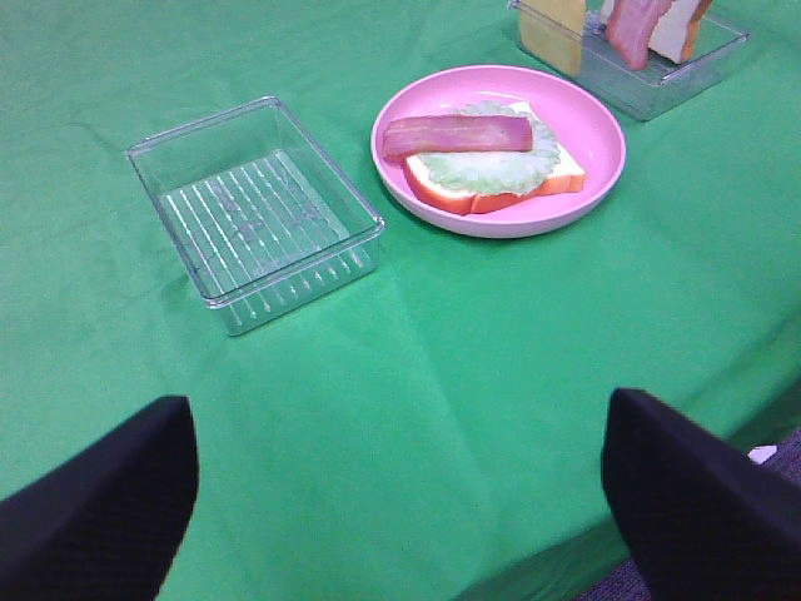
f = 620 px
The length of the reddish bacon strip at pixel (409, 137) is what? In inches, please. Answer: 4.9
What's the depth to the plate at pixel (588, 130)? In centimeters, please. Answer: 54.6
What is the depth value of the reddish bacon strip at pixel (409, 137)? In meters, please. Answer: 0.529
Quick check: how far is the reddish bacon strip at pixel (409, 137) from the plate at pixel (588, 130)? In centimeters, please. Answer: 15.9
